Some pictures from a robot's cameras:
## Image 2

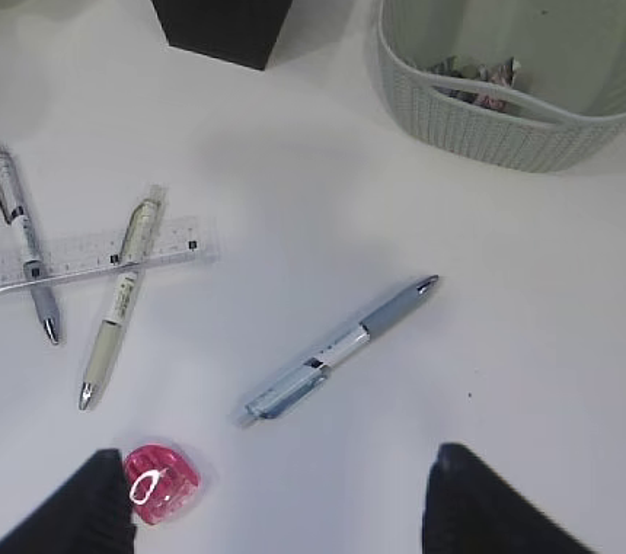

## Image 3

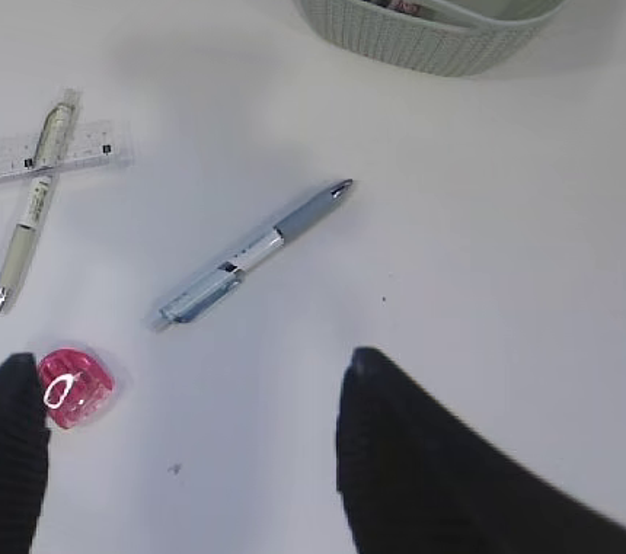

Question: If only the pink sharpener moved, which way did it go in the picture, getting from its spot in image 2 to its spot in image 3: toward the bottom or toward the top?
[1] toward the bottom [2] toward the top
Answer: [2] toward the top

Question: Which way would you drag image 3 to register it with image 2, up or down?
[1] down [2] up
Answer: [1] down

